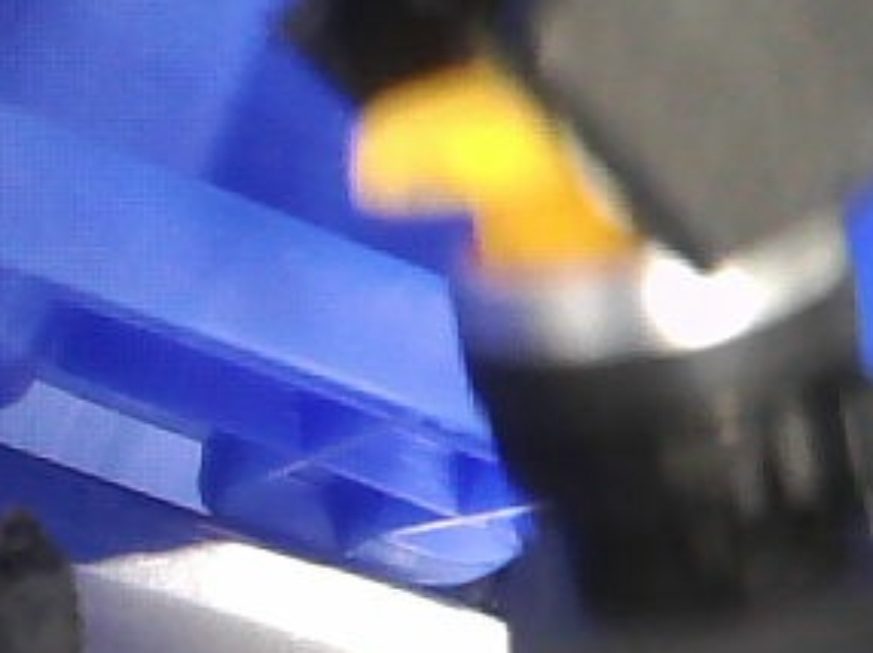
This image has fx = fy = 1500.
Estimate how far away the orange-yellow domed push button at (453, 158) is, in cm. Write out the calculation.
True size ≈ 1.6 cm
Edges: (401, 86), (532, 267)
Size in pixels = √((532 − 401)² + (267 − 86)²) = 223 px
Distance from the camera = focal length × true size ÷ size in pixels = 1500 × 1.6 ÷ 223 = 10.8 cm
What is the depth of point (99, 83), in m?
0.336
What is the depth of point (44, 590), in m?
0.109
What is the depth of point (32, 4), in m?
0.336
